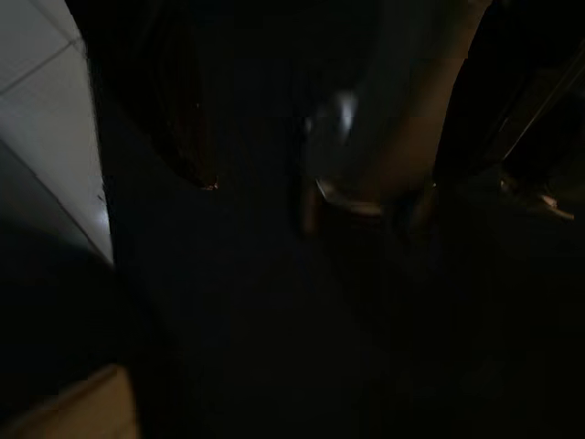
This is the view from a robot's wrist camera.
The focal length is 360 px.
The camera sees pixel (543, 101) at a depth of 2.8 inches.
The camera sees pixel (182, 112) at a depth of 3.1 inches.
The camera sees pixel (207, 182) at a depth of 4.1 inches.
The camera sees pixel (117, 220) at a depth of 26.8 inches.
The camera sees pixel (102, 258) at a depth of 26.4 inches.
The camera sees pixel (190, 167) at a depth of 3.7 inches.
